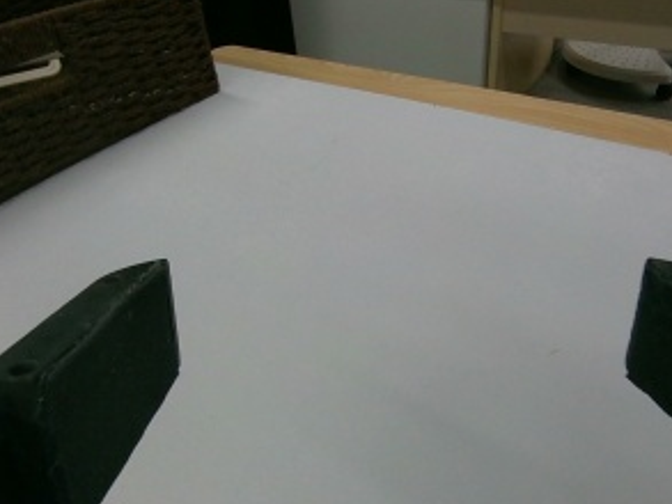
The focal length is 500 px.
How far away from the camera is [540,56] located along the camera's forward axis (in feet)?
5.75

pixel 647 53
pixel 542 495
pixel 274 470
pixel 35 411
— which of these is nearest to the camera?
pixel 35 411

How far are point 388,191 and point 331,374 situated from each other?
0.530 feet

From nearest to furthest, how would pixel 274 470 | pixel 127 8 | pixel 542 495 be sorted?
pixel 542 495
pixel 274 470
pixel 127 8

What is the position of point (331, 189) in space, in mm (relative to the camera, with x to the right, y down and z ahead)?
(-3, -48, 380)

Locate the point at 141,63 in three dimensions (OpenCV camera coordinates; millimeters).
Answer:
(-180, -176, 466)

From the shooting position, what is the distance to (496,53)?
1.43 m

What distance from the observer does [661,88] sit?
5.242 ft

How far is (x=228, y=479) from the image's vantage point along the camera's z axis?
219 millimetres

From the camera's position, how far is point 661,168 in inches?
13.63

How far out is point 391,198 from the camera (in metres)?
0.36

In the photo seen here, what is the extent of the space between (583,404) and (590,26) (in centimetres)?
134.8

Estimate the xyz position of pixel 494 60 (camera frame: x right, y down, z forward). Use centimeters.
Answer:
(46.8, -56.6, 144.2)

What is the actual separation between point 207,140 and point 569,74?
1782mm

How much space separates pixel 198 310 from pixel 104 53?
27.7 centimetres

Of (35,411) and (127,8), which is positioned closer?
(35,411)

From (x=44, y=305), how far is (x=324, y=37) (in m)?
1.53

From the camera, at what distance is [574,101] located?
1661 mm

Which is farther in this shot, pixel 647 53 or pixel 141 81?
pixel 647 53

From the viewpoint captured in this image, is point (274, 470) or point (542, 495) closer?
point (542, 495)

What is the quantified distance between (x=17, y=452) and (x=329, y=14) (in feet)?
5.63

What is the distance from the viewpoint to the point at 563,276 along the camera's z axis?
28.3 cm

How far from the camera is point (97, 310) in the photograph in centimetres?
7.6
